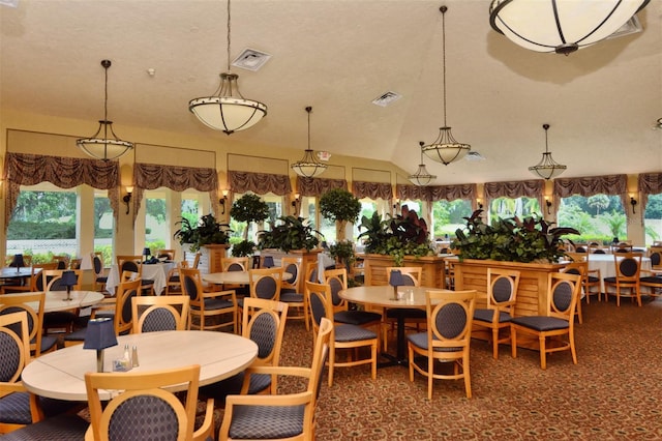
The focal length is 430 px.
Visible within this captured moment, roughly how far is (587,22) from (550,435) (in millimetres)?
2686

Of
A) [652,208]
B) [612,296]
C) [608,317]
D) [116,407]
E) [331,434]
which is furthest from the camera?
[652,208]

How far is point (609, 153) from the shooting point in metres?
10.9

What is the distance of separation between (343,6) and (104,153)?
162 inches

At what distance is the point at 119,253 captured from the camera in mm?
9203

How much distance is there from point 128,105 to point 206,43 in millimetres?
2578

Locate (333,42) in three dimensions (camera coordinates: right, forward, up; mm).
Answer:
(42, 7090, 2896)

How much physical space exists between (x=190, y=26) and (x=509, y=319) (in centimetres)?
563

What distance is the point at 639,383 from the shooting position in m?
3.92

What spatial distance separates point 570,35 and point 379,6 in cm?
410

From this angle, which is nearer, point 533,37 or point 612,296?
point 533,37

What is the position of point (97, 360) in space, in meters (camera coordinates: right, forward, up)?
(-1.17, 2.19, -0.71)

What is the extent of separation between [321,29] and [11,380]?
19.3 ft

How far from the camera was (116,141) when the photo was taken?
21.5 ft

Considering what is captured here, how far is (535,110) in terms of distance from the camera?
9469 mm

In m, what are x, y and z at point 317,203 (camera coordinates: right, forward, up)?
(-0.41, 12.72, 0.50)

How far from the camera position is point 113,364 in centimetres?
233

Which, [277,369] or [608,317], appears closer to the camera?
[277,369]

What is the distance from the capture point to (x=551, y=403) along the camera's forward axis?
11.5ft

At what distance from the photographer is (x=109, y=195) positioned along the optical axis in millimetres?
9055

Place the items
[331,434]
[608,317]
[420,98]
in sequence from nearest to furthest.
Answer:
[331,434]
[608,317]
[420,98]

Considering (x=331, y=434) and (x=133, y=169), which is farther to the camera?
(x=133, y=169)

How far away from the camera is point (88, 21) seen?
5.76 m
